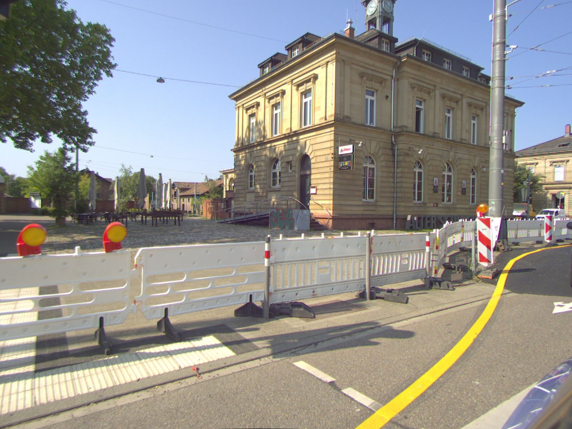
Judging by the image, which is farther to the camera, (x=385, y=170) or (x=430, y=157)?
(x=430, y=157)

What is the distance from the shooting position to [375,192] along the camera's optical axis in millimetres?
22128

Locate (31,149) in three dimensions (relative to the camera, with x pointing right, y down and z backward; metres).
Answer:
(-18.76, -4.63, -24.88)

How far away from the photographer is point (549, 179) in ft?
176

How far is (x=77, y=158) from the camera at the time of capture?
4454 centimetres

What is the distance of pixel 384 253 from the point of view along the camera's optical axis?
6.61 meters

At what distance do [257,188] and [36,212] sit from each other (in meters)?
30.4

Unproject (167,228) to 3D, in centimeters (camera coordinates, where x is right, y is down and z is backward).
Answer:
(-745, 84, -2177)

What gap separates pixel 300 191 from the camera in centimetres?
2261

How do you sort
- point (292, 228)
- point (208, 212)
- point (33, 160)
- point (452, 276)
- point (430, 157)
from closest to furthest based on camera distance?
1. point (452, 276)
2. point (292, 228)
3. point (430, 157)
4. point (208, 212)
5. point (33, 160)

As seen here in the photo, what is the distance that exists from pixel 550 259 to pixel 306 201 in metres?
13.2

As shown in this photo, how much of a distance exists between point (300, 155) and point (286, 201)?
310 cm

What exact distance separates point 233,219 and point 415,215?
12.6 m

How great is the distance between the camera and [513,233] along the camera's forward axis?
615 inches

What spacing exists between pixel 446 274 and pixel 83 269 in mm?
8538

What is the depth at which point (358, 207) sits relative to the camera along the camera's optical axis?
68.4 ft

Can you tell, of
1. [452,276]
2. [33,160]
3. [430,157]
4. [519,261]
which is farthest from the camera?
[33,160]

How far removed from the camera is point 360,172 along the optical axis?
68.7ft

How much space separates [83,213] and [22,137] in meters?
6.67

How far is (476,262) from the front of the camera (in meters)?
10.2

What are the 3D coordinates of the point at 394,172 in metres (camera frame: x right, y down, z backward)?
(6.70, -2.51, -22.56)

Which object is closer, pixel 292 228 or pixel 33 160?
pixel 292 228
